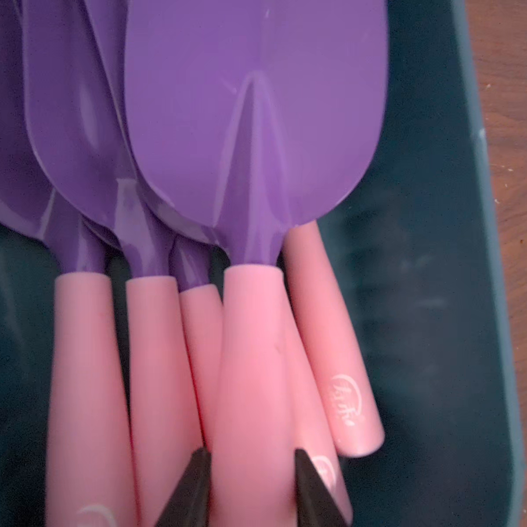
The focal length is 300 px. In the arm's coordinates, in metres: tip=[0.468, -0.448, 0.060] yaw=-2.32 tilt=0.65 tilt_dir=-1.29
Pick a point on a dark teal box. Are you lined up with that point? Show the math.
Dark teal box: pixel (481, 228)
Spot straight below the gripper: (247, 453)
Error right in the picture: about 0.075 m
Error up in the picture: about 0.069 m
Picture right, in the arm's axes = (cos(yaw), sin(yaw)) = (cos(-2.32), sin(-2.32)) = (-0.681, -0.732)
Picture up, in the arm's axes = (-sin(yaw), cos(yaw)) = (0.732, -0.681)
Move = error right * picture right + error up * picture up = 0.075 * (-0.681, -0.732) + 0.069 * (0.732, -0.681) = (-0.001, -0.102) m
New position = tip + move = (0.468, -0.448) + (-0.001, -0.102) = (0.467, -0.550) m
Length of the move = sqrt((-0.001)^2 + (-0.102)^2) = 0.102 m
Lined up (within 0.02 m)? 0.102 >= 0.02, so no
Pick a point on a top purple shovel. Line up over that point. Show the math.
Top purple shovel: pixel (254, 137)
Spot straight below the gripper: (247, 453)
Error right in the picture: about -0.005 m (measured parallel to the ground, though from here the point appears right of the landing spot)
Error up in the picture: about 0.090 m
Picture right, in the arm's axes = (cos(yaw), sin(yaw)) = (cos(-2.32), sin(-2.32)) = (-0.681, -0.732)
Picture up, in the arm's axes = (-sin(yaw), cos(yaw)) = (0.732, -0.681)
Move = error right * picture right + error up * picture up = -0.005 * (-0.681, -0.732) + 0.090 * (0.732, -0.681) = (0.069, -0.058) m
New position = tip + move = (0.468, -0.448) + (0.069, -0.058) = (0.537, -0.506) m
Length of the move = sqrt(0.069^2 + (-0.058)^2) = 0.090 m
Already lined up (within 0.02 m)? 0.090 >= 0.02, so no
